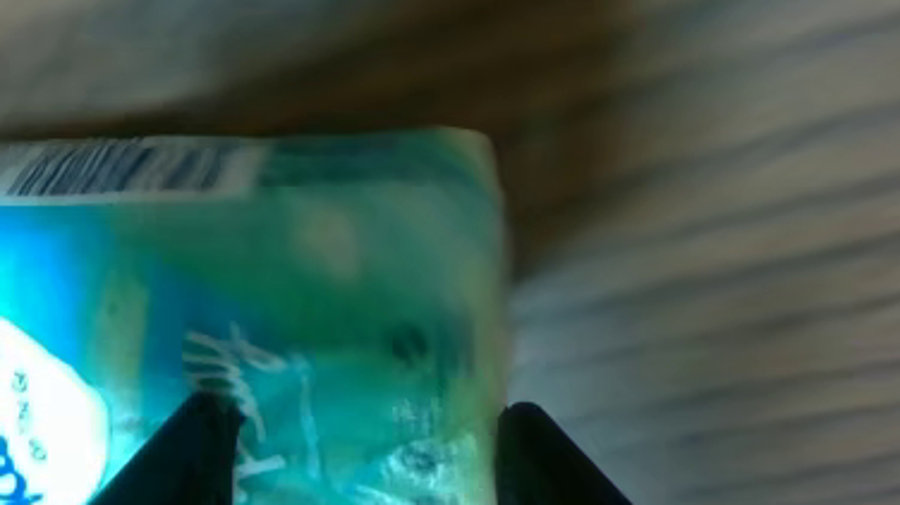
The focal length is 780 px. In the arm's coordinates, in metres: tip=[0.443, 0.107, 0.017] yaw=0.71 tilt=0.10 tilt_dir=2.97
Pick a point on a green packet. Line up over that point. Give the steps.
Green packet: at (108, 276)
Spot straight below the gripper: (384, 440)
Error right in the image ≈ -0.031 m
Error up in the image ≈ 0.022 m
Image right, in the arm's axes = (cos(yaw), sin(yaw)) = (cos(0.71), sin(0.71)) = (0.758, 0.652)
Image up, in the arm's axes = (-sin(yaw), cos(yaw)) = (-0.652, 0.758)
Move = error right × image right + error up × image up = -0.031 × (0.758, 0.652) + 0.022 × (-0.652, 0.758) = (-0.038, -0.004) m
Target = tip + move = (0.443, 0.107) + (-0.038, -0.004) = (0.405, 0.103) m
Distance to move = √((-0.038)² + (-0.004)²) = 0.038 m
Lined up before the move (within 0.02 m)? 0.038 ≥ 0.02, so no
